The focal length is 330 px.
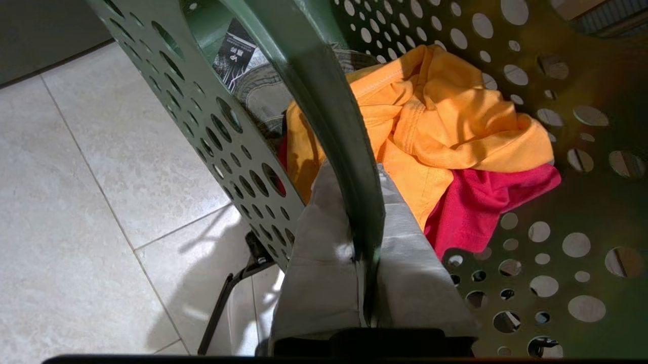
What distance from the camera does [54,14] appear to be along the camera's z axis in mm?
542

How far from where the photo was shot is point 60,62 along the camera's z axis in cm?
64.7

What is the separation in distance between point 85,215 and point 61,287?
0.150 metres

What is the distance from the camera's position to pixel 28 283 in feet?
2.127

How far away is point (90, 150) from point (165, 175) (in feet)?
0.506

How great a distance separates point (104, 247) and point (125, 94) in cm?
32.6

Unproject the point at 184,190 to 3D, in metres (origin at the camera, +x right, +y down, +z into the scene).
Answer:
(-0.302, 0.010, 0.717)

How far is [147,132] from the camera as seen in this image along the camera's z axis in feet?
2.323

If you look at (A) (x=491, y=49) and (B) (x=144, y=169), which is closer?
(A) (x=491, y=49)

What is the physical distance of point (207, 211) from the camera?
28.54 inches

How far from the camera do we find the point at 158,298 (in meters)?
0.707

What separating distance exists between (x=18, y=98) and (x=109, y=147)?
0.190 meters

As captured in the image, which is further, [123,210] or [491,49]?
[123,210]

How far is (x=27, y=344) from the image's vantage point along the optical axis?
2.109 ft

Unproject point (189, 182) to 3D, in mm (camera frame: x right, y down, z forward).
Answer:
(-292, -6, 720)

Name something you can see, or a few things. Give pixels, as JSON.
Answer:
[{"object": "orange garment", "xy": [445, 116]}]

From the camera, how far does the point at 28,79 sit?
0.641 meters
